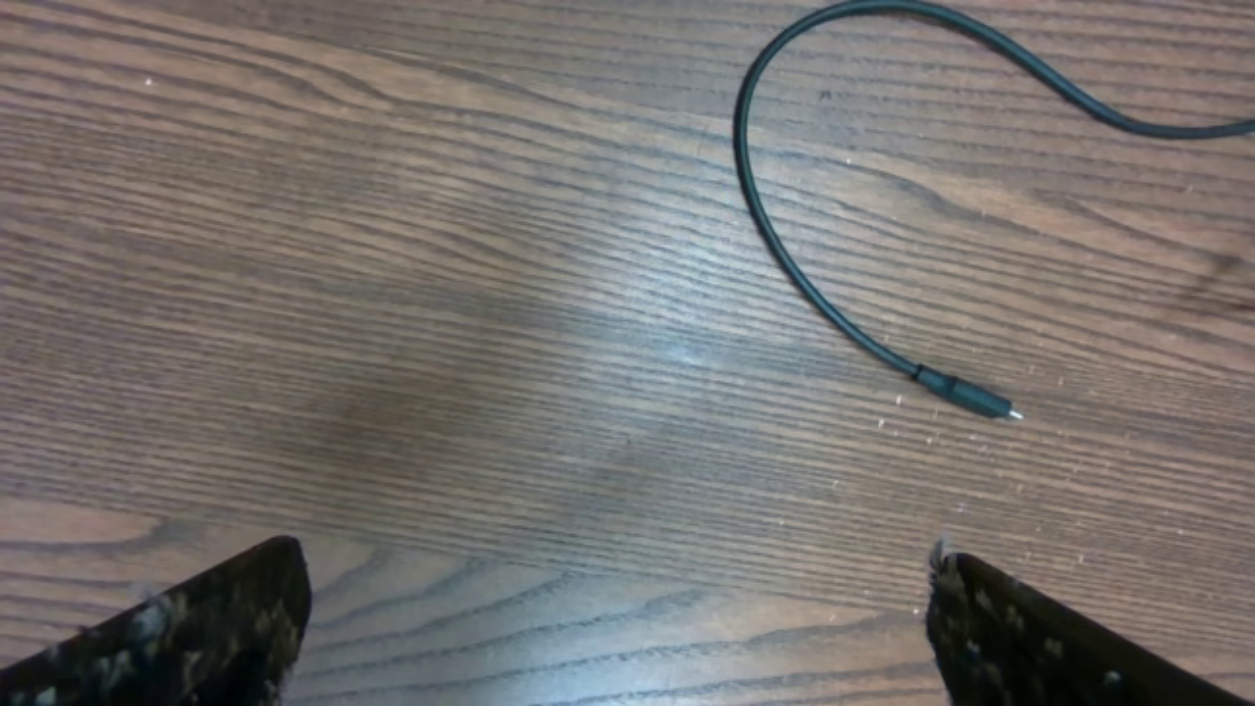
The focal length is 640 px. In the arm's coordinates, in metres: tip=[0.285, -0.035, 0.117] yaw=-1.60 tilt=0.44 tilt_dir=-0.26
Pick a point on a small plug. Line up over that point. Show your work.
Small plug: at (955, 391)
Going straight down, the gripper lands at: (587, 442)
Gap right in the picture ≈ 0.132 m
Gap up in the picture ≈ 0.018 m
Picture right, in the arm's axes = (cos(yaw), sin(yaw)) = (cos(-1.60), sin(-1.60)) = (-0.029, -1.000)
Picture up, in the arm's axes = (-sin(yaw), cos(yaw)) = (1.000, -0.029)
Move = gap right × picture right + gap up × picture up = 0.132 × (-0.029, -1.000) + 0.018 × (1.000, -0.029) = (0.014, -0.133) m
Goal = tip + move = (0.285, -0.035) + (0.014, -0.133) = (0.299, -0.168) m
Distance to move = √(0.014² + (-0.133)²) = 0.134 m
Lined up already (within 0.02 m)? 0.134 ≥ 0.02, so no
